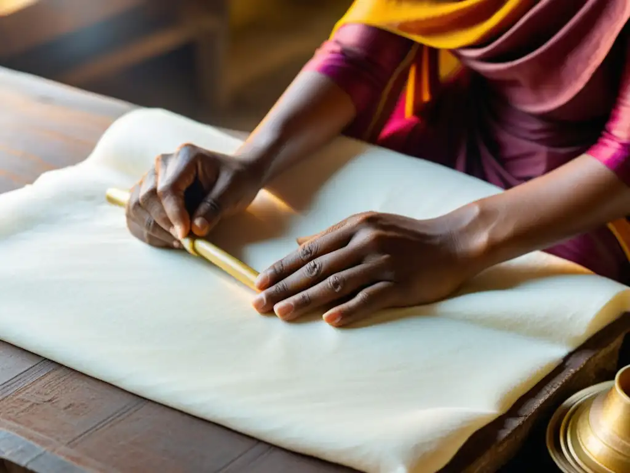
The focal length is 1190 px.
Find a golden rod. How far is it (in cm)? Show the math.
Position in the image: (201, 247)
Edge pixels: (107, 191), (256, 289)
Apparent span = √((256 - 107)² + (289 - 191)²) = 178 px
Real span ≈ 14.5 cm
Depth = focal length × real span / apparent span = 1190 × 14.5 / 178 = 96.9 cm
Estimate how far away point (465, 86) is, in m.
1.181
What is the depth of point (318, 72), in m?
1.115
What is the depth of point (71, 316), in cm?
91.2
